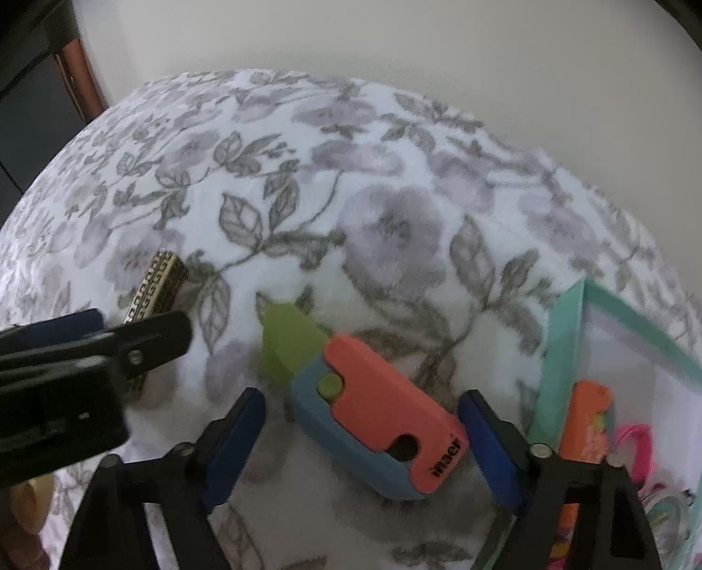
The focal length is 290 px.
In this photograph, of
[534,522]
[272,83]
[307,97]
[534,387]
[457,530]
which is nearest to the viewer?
[534,522]

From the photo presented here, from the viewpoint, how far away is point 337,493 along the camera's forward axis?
0.098 meters

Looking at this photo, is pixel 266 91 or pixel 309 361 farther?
pixel 266 91

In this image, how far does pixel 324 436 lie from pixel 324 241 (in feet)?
0.333

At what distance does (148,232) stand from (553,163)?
349mm

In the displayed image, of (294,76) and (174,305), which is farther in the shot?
(294,76)

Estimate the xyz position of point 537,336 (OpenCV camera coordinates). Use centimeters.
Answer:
(10.1, 2.6, 13.0)

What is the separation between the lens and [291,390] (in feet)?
0.339

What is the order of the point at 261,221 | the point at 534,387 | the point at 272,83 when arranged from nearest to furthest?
the point at 534,387, the point at 261,221, the point at 272,83

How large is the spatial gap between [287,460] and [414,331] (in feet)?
0.273

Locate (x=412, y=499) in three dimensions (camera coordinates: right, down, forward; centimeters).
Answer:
(2.3, 7.9, 8.3)

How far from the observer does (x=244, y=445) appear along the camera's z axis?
0.083 m

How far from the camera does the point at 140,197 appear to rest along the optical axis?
0.622ft

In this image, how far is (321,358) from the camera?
0.360 ft

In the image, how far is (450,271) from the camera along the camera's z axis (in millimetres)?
148

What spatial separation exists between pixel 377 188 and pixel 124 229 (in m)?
0.196

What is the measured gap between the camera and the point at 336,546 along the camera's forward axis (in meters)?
0.085

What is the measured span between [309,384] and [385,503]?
0.063m

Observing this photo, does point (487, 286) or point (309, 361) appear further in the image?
point (487, 286)

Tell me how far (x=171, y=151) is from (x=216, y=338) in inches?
8.28

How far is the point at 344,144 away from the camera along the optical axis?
20.4cm

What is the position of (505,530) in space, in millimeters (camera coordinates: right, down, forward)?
(66, 102, 75)

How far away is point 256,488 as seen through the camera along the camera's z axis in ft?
0.322
